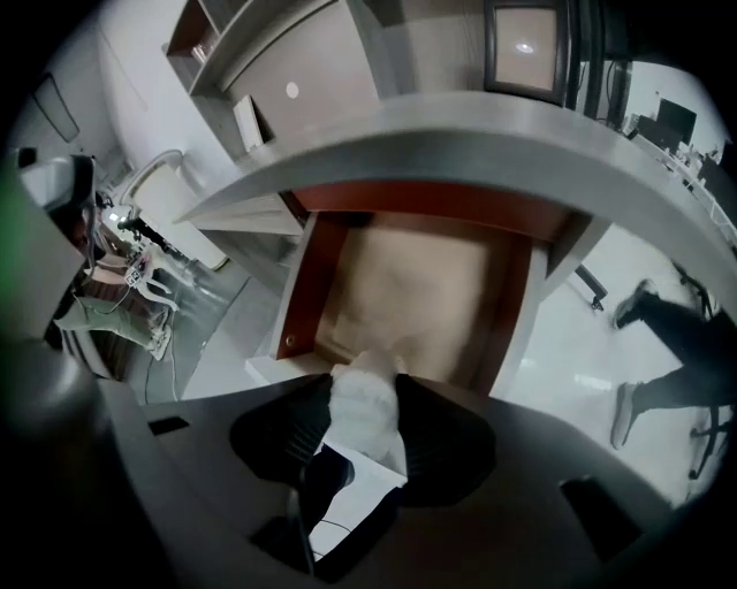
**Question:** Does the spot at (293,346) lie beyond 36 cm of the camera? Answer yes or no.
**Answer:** No.

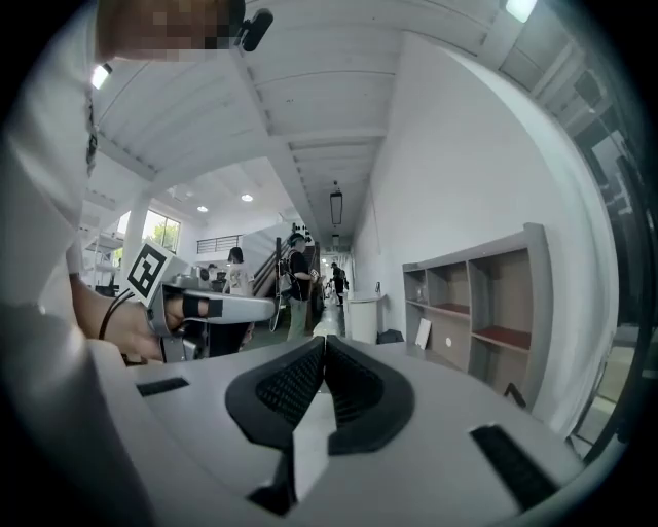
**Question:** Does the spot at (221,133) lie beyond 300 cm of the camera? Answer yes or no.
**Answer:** No.

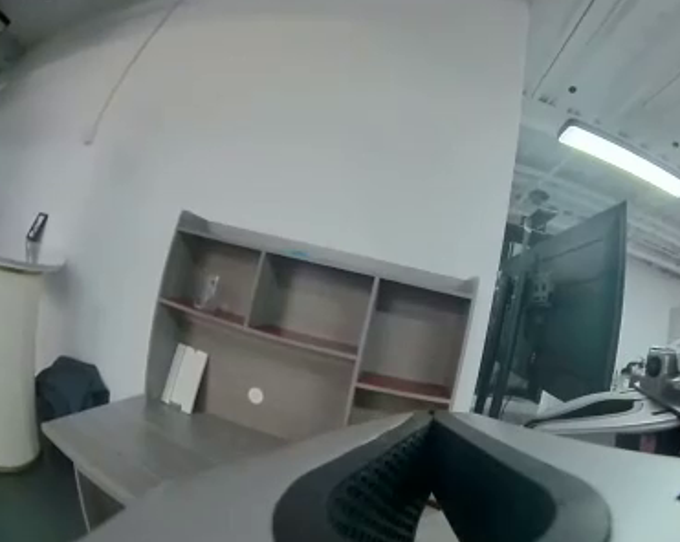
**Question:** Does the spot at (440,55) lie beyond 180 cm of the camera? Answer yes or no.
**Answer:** No.

